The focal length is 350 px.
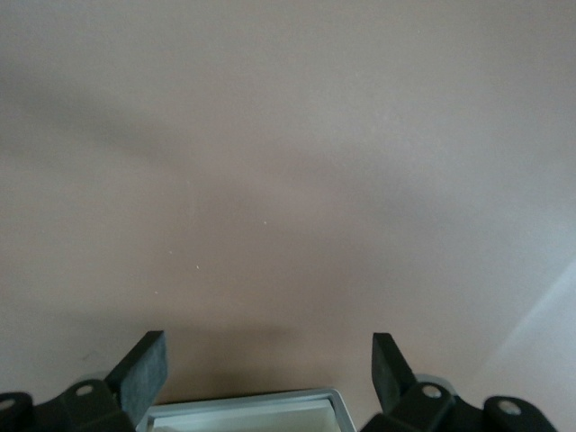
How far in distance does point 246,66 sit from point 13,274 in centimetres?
33.1

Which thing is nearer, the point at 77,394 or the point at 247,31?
the point at 77,394

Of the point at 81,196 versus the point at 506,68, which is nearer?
the point at 81,196

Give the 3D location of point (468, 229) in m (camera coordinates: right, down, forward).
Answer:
(0.235, 0.012, 0.459)

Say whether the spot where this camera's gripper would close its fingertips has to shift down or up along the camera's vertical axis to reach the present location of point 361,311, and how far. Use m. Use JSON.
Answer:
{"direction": "down", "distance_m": 0.065}

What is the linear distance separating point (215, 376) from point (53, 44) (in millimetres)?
423

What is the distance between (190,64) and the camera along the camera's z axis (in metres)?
0.326

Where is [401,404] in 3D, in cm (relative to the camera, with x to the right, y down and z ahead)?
(3.2, 5.4, 10.1)

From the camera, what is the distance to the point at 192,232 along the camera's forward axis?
39.2 centimetres

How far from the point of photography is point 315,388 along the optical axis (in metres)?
0.524

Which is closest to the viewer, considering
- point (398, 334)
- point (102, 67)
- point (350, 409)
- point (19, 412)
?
point (19, 412)

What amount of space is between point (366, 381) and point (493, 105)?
1.386ft

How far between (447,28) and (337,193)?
0.669 feet

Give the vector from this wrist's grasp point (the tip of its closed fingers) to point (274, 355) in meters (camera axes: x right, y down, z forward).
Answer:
(-0.013, 0.127, 0.320)

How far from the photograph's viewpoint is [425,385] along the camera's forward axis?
11.0 cm

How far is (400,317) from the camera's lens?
1.635ft

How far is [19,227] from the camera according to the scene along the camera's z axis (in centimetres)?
35.6

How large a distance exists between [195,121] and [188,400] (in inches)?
15.08

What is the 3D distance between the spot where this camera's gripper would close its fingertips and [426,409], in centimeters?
8.4

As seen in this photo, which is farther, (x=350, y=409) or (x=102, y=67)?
(x=350, y=409)

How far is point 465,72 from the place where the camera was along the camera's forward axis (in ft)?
1.233

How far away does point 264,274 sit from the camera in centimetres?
42.9

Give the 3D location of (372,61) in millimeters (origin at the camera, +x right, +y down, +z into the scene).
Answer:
(83, -161, 354)

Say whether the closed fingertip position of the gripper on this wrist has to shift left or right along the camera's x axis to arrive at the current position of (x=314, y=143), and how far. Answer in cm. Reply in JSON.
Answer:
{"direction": "right", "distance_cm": 3.6}

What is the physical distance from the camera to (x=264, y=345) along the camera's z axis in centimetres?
47.4

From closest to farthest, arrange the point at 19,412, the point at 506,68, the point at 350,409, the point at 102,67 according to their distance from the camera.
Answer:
the point at 19,412 → the point at 102,67 → the point at 506,68 → the point at 350,409

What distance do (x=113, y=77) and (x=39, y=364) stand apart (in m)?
0.356
